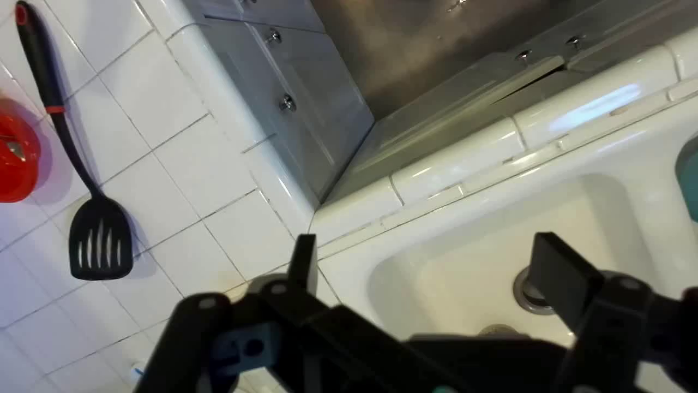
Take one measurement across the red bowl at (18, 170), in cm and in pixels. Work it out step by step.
Physical span ~ 11.3 cm
Edge pixels: (20, 116), (20, 200)
Apparent span = 200 - 116 = 84 px
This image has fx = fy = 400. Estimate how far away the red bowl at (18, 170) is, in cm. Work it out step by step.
Distance = focal length * physical span / apparent span = 400 * 11.3 / 84 = 53.8 cm
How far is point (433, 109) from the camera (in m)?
0.824
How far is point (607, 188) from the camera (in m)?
0.550
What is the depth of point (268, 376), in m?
0.632
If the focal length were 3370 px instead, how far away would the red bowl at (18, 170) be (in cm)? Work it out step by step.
Distance = focal length * physical span / apparent span = 3370 * 11.3 / 84 = 453.3 cm
